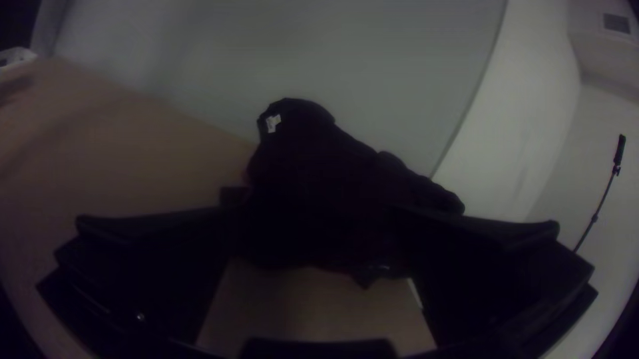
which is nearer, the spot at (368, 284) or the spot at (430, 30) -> The spot at (368, 284).
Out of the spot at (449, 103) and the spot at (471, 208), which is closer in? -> The spot at (449, 103).
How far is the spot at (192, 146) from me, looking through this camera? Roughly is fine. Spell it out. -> Thirty-nine centimetres.
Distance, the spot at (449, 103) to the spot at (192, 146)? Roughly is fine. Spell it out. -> Seventy-seven centimetres.
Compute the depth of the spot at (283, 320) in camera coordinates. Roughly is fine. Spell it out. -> Eighteen centimetres.
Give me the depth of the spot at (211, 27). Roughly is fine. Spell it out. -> Fifty-four centimetres.
